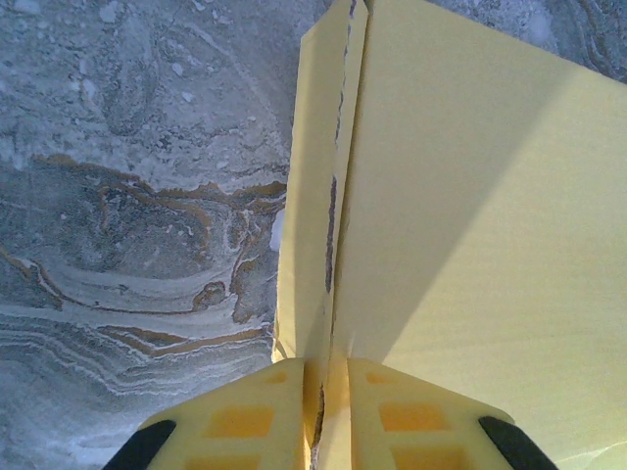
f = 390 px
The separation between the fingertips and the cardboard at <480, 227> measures 6 cm.
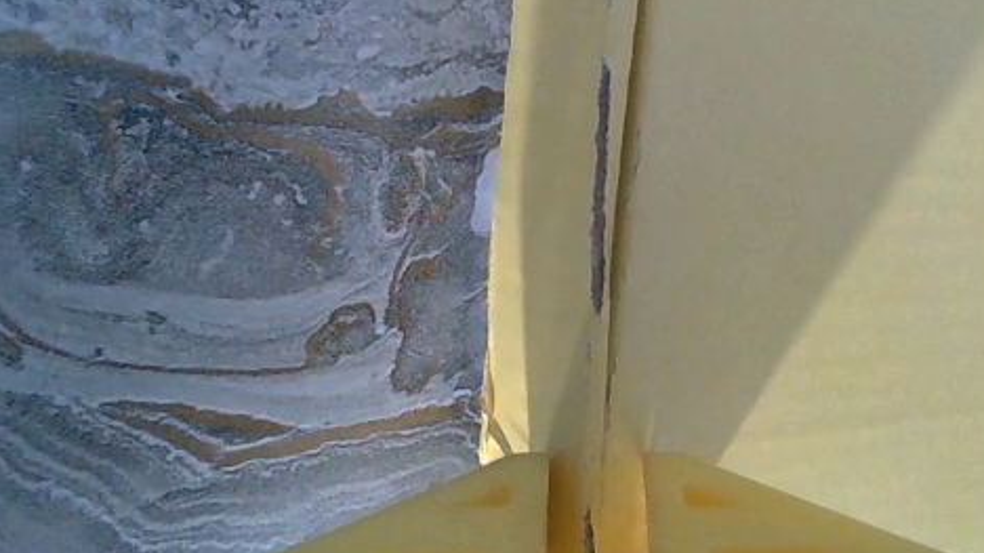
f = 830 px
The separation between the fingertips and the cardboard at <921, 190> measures 6 cm.
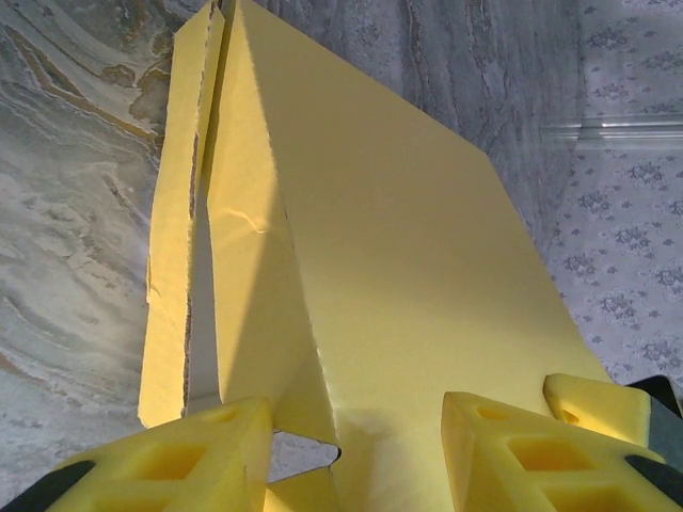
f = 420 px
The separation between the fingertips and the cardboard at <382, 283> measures 4 cm.
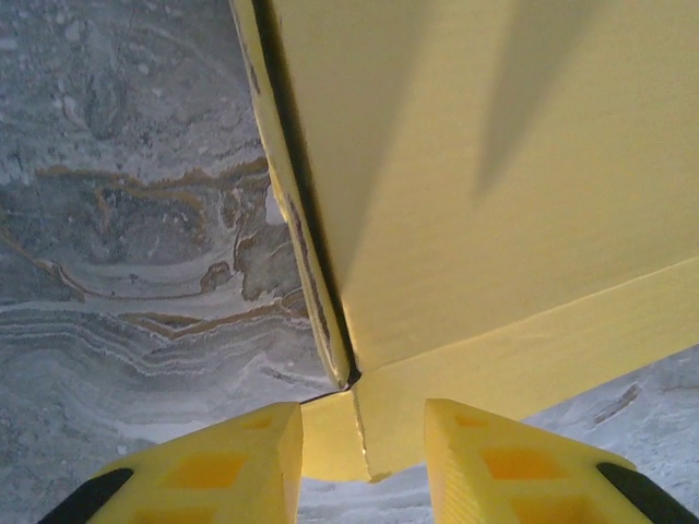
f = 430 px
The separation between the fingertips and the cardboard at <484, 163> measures 7 cm.
